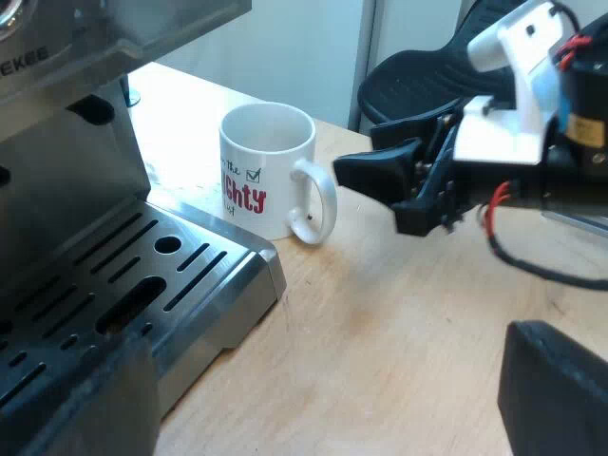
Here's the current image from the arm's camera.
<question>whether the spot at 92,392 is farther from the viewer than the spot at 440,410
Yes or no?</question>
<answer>no</answer>
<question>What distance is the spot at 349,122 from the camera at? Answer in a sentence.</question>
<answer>Its depth is about 142.2 cm.</answer>
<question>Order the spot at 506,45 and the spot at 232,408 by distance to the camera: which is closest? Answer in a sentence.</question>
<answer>The spot at 506,45 sits closer.</answer>
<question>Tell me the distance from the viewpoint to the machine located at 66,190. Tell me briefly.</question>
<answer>Estimated at 39.2 cm.</answer>
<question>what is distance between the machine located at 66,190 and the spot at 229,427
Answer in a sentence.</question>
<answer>The distance is about 19.2 cm.</answer>
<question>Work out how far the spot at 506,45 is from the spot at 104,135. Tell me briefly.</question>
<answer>Around 26.5 cm.</answer>
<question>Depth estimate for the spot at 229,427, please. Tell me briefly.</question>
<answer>About 37.6 cm from the camera.</answer>
